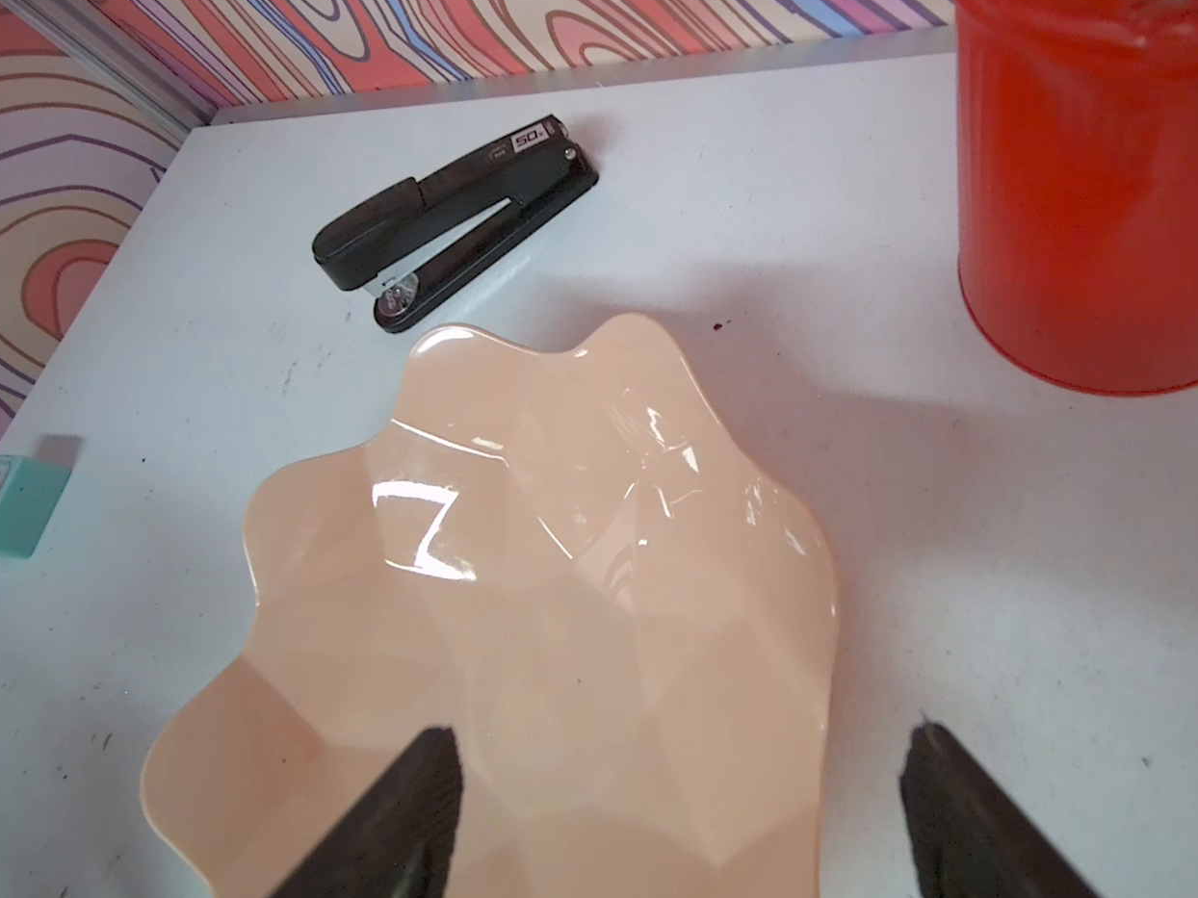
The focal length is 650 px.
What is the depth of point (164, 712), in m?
0.334
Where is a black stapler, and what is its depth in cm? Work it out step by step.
Pixel: (419, 239)
Edge pixels: (349, 290), (563, 127)
Size in pixels = √((563 - 349)² + (290 - 127)²) = 269 px
True size ≈ 14.2 cm
Depth = focal length × true size / size in pixels = 650 × 14.2 / 269 = 34.3 cm
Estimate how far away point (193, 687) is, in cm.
33.4
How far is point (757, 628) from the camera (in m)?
0.205
